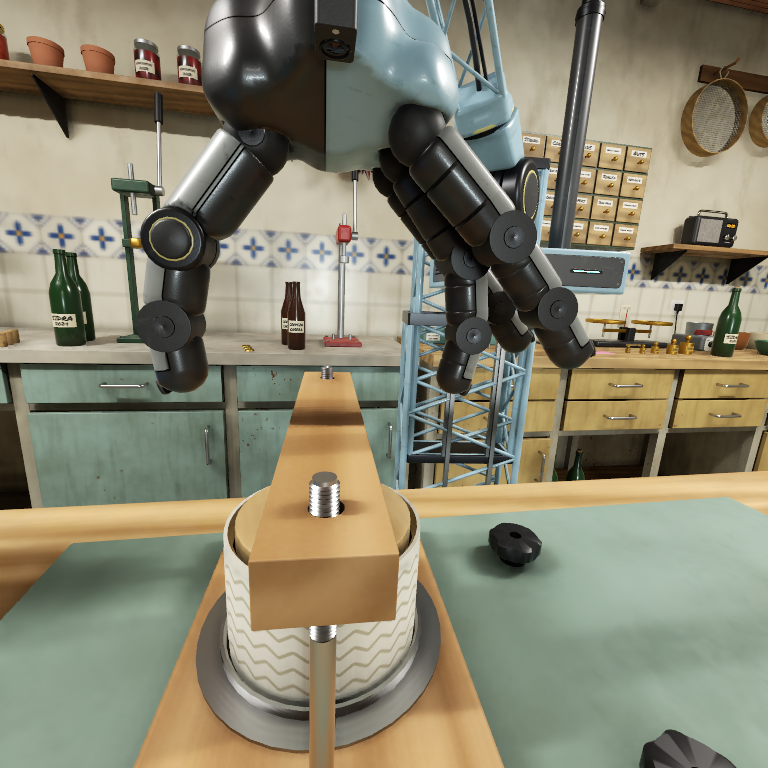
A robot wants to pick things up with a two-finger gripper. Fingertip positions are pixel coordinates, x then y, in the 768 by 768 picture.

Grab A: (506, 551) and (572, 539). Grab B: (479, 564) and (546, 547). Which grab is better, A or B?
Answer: B

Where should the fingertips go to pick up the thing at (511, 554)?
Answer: [[475, 544], [551, 565]]

